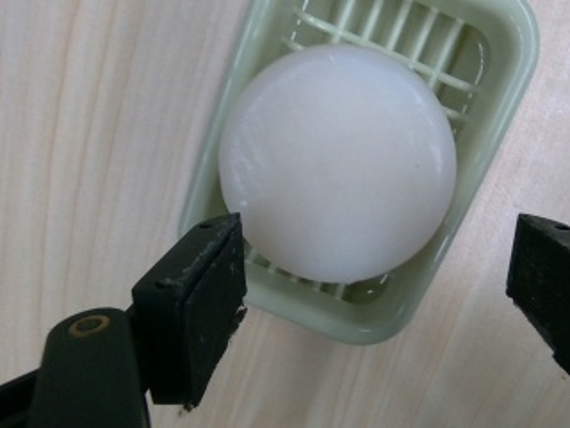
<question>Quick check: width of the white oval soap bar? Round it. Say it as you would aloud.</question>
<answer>Six centimetres</answer>
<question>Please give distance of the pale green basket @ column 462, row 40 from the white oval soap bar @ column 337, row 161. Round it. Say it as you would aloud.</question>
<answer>Seven centimetres</answer>
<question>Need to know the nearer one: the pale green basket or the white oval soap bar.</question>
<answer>The white oval soap bar</answer>
